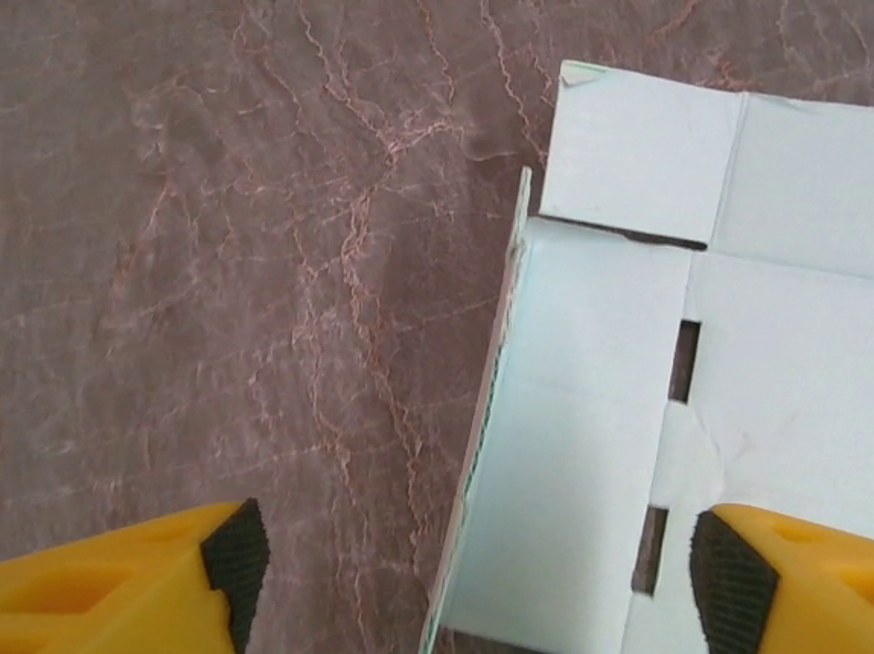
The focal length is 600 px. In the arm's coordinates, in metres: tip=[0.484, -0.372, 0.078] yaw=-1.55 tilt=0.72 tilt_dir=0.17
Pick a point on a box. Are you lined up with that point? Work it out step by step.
Box: at (813, 355)
Spot straight below the gripper: (512, 505)
Error right in the picture ≈ 0.075 m
Error up in the picture ≈ 0.035 m
Picture right, in the arm's axes = (cos(yaw), sin(yaw)) = (cos(-1.55), sin(-1.55)) = (0.021, -1.000)
Picture up, in the arm's axes = (-sin(yaw), cos(yaw)) = (1.000, 0.021)
Move = error right * picture right + error up * picture up = 0.075 * (0.021, -1.000) + 0.035 * (1.000, 0.021) = (0.037, -0.074) m
Goal = tip + move = (0.484, -0.372) + (0.037, -0.074) = (0.521, -0.446) m
Length of the move = sqrt(0.037^2 + (-0.074)^2) = 0.083 m
Lined up (within 0.02 m)? 0.083 >= 0.02, so no
